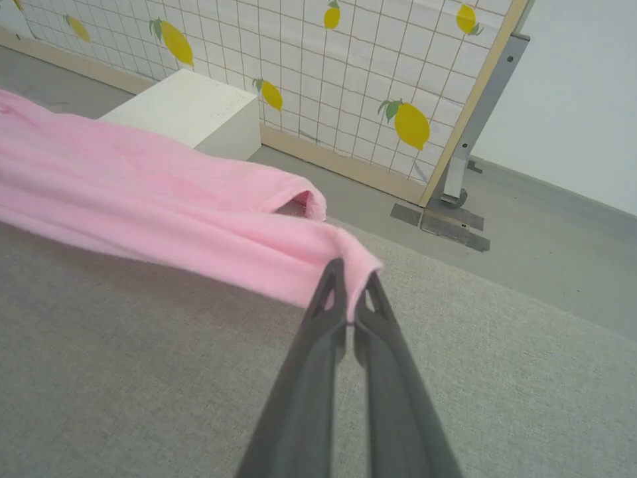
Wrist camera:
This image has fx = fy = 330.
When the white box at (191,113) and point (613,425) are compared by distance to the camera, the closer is point (613,425).
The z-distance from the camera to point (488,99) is 27 inches.
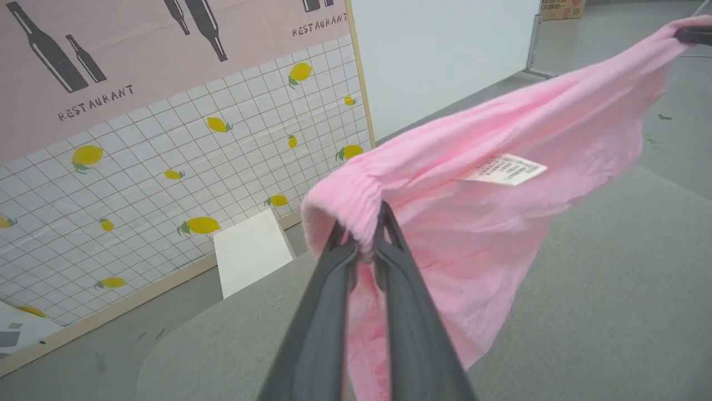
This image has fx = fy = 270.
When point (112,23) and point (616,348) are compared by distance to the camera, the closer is point (616,348).
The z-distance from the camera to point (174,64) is 25 inches.
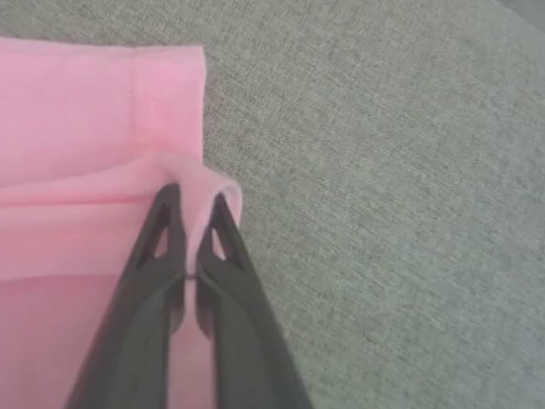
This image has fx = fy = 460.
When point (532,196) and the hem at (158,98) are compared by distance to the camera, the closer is the hem at (158,98).
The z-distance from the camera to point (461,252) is 6 inches.
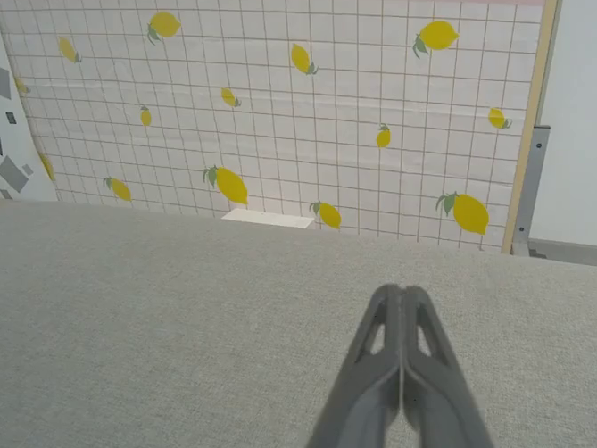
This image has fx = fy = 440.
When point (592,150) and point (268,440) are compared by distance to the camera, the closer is point (268,440).
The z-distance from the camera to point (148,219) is 23 inches.
